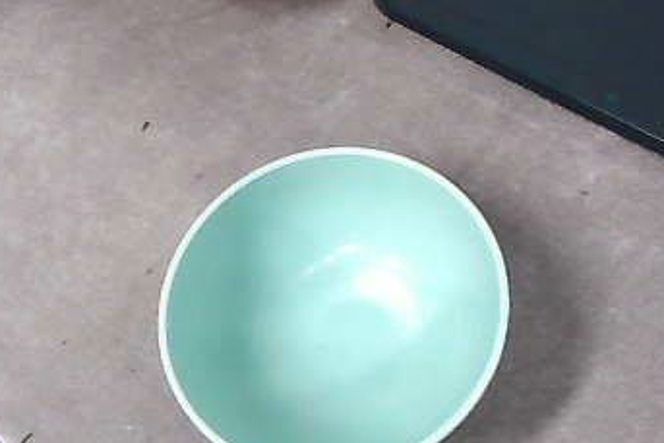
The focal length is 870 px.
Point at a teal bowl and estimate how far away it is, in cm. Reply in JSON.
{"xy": [333, 300], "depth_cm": 35.4}
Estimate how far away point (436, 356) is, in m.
0.327
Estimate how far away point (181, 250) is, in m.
0.337
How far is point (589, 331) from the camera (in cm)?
31.8
